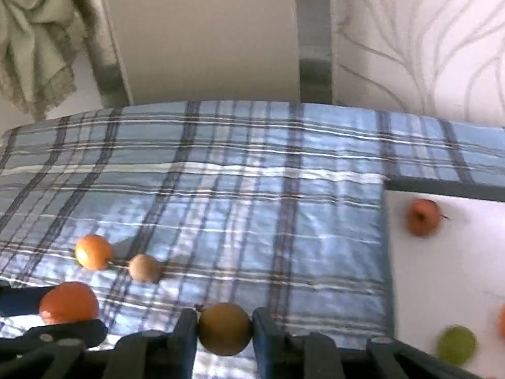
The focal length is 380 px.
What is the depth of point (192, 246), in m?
0.330
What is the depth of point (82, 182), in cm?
43.5
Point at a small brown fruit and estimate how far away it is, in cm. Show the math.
Location: (225, 330)
Edges: (225, 302), (225, 356)
Apparent size = 356 - 302 = 54 px
Actual size ~ 2.0 cm
Distance = focal length * actual size / apparent size = 380 * 2.0 / 54 = 14.1 cm
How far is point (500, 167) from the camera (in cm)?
35.6
